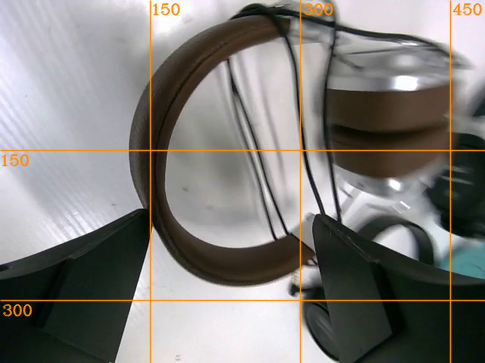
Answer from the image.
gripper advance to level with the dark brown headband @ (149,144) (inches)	0.3
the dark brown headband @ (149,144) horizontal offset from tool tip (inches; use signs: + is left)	1.3
